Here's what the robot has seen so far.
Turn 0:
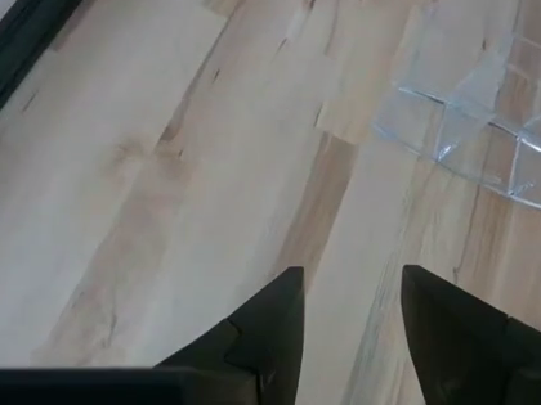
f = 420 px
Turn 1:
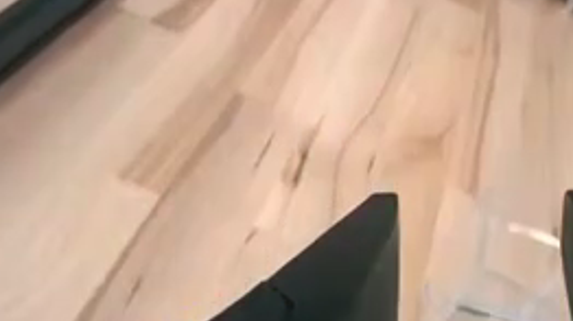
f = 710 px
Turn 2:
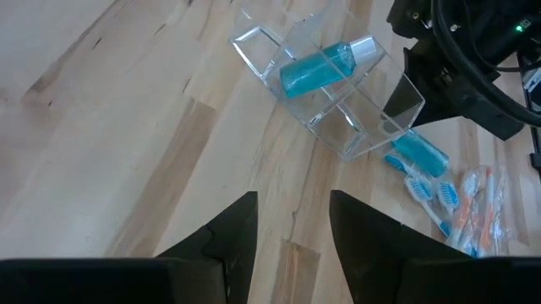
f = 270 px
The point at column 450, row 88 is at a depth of 8.5 in.
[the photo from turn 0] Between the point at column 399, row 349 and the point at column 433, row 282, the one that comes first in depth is the point at column 433, row 282.
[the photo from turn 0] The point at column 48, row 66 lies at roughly 11.8 in from the camera.
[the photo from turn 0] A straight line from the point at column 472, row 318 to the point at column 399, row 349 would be 8.6 in long.
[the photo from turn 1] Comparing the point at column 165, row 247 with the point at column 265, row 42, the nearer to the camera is the point at column 165, row 247.
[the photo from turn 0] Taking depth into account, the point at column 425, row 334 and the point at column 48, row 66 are 12.0 in apart.
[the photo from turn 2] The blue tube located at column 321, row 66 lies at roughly 9.6 in from the camera.
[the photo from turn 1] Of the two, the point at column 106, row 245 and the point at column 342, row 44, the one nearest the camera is the point at column 106, row 245.
